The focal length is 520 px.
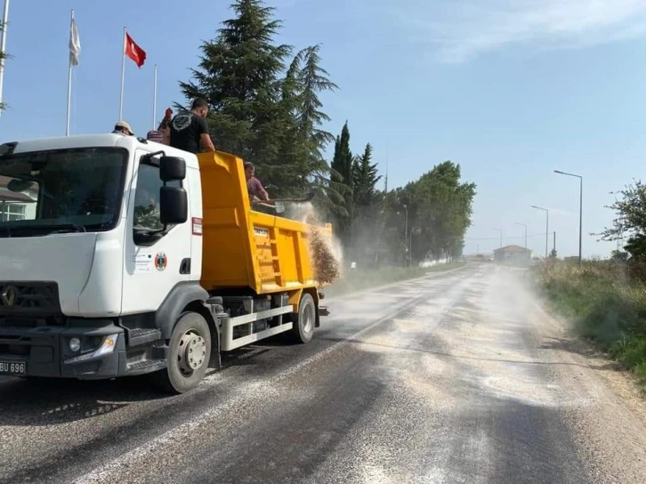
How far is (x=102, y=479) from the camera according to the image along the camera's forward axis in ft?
11.7

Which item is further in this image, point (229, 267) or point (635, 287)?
point (635, 287)

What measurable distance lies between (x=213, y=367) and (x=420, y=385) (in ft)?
8.35

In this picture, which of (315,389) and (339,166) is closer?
(315,389)

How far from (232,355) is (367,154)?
159 feet

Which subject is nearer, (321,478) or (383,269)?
(321,478)

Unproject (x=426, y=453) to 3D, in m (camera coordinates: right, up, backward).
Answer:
(0.85, -1.74, -4.30)

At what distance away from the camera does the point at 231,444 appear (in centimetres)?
431

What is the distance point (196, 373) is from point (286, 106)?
1672cm

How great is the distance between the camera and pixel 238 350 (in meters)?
8.27

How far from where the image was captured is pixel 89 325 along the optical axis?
4.64m

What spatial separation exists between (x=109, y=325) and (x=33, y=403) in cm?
138

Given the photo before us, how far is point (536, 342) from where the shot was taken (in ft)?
35.3

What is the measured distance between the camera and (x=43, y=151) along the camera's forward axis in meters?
5.15

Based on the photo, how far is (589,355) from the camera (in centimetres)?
983

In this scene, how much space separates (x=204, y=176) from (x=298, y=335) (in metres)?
3.64

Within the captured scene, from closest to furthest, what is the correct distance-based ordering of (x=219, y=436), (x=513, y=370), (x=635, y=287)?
(x=219, y=436) < (x=513, y=370) < (x=635, y=287)

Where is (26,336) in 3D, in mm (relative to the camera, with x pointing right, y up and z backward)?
(-2586, -826, -4559)

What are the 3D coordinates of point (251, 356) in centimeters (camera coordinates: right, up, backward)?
(-108, -172, -789)

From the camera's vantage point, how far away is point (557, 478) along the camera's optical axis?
3.96m

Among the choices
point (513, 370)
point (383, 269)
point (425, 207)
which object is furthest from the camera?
point (425, 207)

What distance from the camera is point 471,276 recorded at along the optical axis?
48188 millimetres

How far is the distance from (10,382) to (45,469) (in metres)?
2.76
